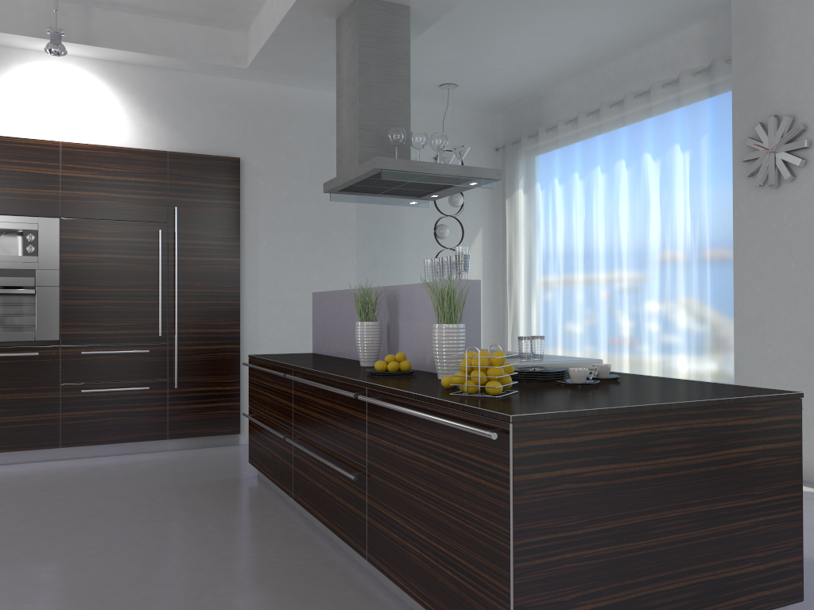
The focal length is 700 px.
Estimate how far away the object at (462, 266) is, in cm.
331.6
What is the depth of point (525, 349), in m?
3.458
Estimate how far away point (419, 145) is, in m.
4.508
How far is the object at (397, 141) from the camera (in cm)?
450.1
